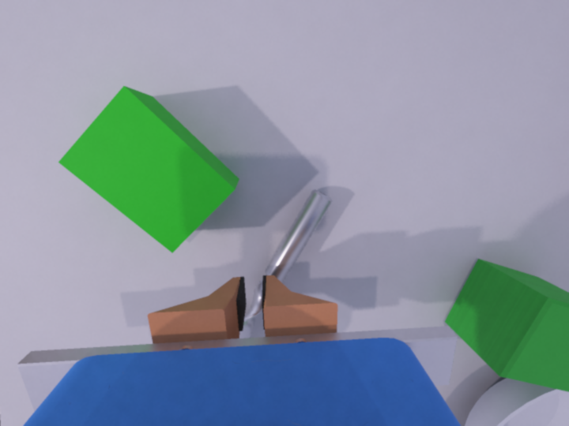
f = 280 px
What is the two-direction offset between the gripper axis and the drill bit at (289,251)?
right: 0.7 in, up: 0.7 in
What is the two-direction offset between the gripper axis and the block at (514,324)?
right: 4.7 in, down: 0.5 in
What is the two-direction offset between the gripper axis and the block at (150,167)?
left: 1.4 in, up: 2.3 in
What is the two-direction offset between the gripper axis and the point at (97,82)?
left: 2.5 in, up: 3.6 in
